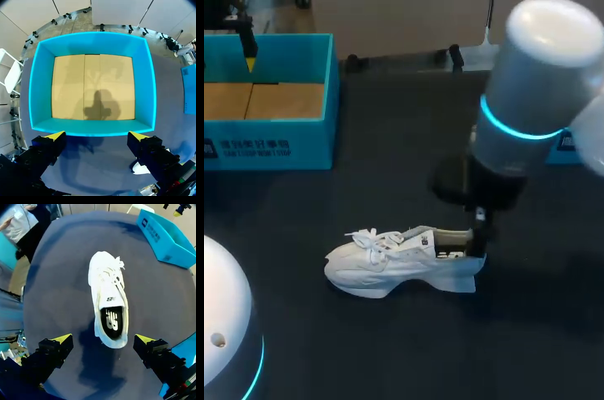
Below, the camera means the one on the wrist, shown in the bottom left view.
Is it the point at 70,249 or the point at 156,309 that's farther from the camera? Answer in a sentence.
Answer:
The point at 70,249 is further away.
Let me know whether the point at 130,317 is farther from the camera than 0.5 m. (Y/N)
Answer:
N
what's the gap in depth from the point at 130,354 to the point at 135,275
Use meters. No need to be exact. Tell me briefly.
Answer:
Roughly 0.05 m.
Report the depth value at the point at 139,297. Use meters. No need to be exact. Answer in a sentence.
Answer:
It's about 0.27 m away.
Camera-to-point at 90,314 range, in meters? No need to be exact. Tell me briefly.
Answer:
Close to 0.27 m.
I'm wondering how far the point at 130,354 is from the point at 135,275. Use meters. No need to be exact. Tell me briefly.
Answer:
Approximately 0.28 m.
